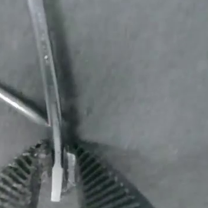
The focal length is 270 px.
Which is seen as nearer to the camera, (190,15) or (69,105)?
(190,15)

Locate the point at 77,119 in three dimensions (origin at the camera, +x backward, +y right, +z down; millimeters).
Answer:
(-109, -11, 6)

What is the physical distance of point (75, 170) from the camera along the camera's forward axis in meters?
0.113

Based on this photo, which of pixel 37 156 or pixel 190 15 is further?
pixel 37 156

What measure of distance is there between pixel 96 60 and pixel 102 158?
0.149ft

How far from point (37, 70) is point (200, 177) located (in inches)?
3.15

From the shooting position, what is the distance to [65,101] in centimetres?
10.5

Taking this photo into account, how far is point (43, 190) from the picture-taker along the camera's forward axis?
13.6 cm

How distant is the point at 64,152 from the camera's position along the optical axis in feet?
0.381

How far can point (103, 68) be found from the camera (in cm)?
9.6

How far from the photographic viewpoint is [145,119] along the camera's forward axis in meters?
0.105

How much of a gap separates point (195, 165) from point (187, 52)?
4.9cm

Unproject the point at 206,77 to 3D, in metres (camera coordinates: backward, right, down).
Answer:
(-0.093, 0.033, -0.009)

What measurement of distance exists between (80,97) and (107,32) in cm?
2.7

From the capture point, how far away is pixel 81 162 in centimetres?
11.0

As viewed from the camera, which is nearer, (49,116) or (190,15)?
(190,15)

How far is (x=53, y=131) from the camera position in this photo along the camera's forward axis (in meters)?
0.110
